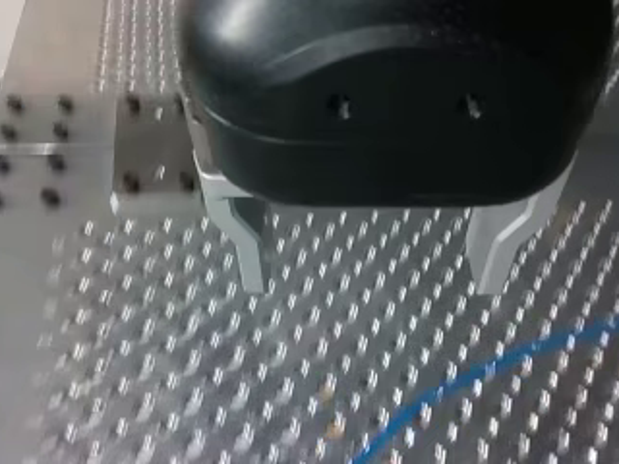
What's the range from the camera to the point at x=583, y=144? [m] Tell me briefly. -> 0.426m or so.
checking depth order, the point at x=304, y=403 or the point at x=395, y=290 nearer the camera? Tell me briefly. -> That's the point at x=304, y=403.
How far into the scene is the point at x=169, y=221, counting from the camera? [m] Tell me briefly. -> Close to 0.331m.
